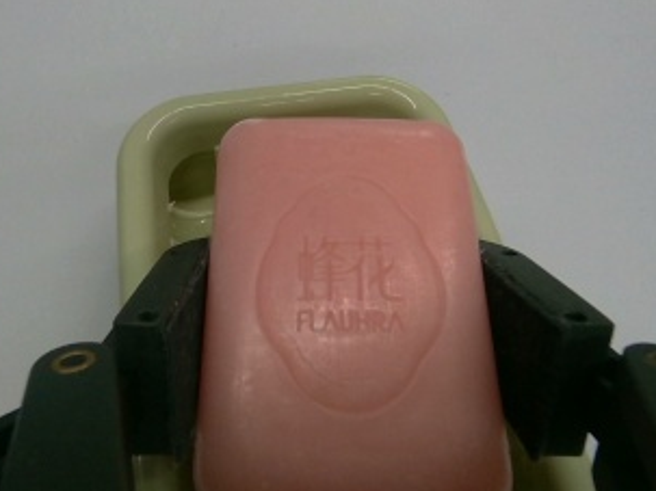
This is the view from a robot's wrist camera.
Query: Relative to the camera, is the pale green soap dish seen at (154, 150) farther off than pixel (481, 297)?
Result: yes
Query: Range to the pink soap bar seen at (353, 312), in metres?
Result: Close to 0.079 metres.
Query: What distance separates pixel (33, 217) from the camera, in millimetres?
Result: The depth is 133 millimetres.
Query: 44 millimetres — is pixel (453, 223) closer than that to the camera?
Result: no
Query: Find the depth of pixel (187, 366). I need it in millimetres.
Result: Its depth is about 75 millimetres.
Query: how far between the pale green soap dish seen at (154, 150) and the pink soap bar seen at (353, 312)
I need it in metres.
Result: I get 0.068 metres.
